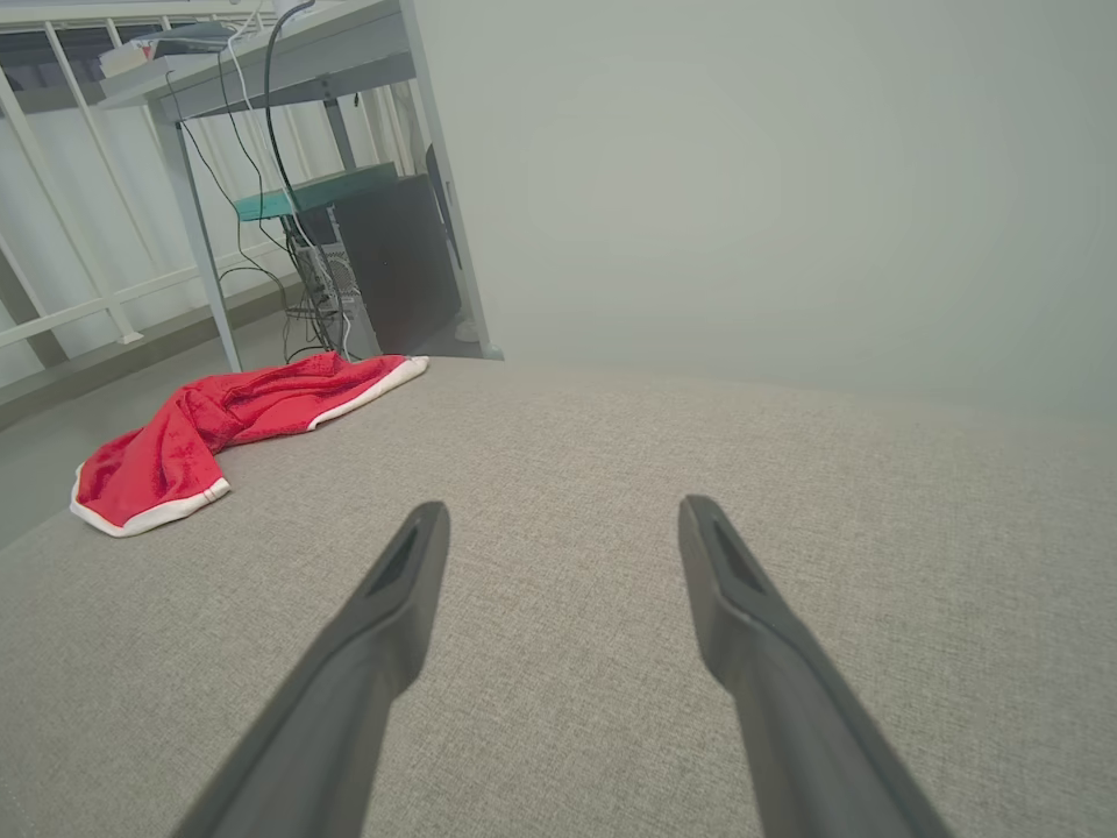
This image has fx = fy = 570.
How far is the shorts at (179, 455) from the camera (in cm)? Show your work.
True size ≈ 25.5 cm
Edges: (79, 517), (341, 356)
Apparent size = √((341 − 79)² + (517 − 356)²) = 308 px
Distance = focal length × true size ÷ apparent size = 570 × 25.5 ÷ 308 = 47.2 cm
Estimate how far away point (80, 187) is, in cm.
189.5
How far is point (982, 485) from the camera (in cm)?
30.3
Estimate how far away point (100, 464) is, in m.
0.47
